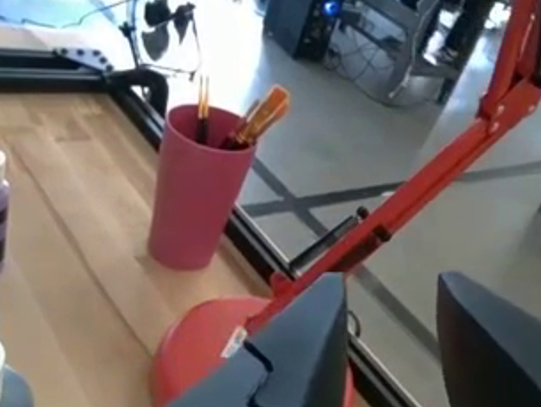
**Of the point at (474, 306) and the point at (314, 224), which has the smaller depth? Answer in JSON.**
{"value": "point at (474, 306)"}

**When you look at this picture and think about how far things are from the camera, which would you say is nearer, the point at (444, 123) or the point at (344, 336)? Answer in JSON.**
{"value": "point at (344, 336)"}

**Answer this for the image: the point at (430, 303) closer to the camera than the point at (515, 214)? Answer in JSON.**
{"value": true}

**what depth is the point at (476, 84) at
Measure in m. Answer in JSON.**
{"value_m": 4.17}

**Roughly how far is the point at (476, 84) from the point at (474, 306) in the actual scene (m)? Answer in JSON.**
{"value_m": 4.45}

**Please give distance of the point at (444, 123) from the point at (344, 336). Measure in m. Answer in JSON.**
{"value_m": 3.66}

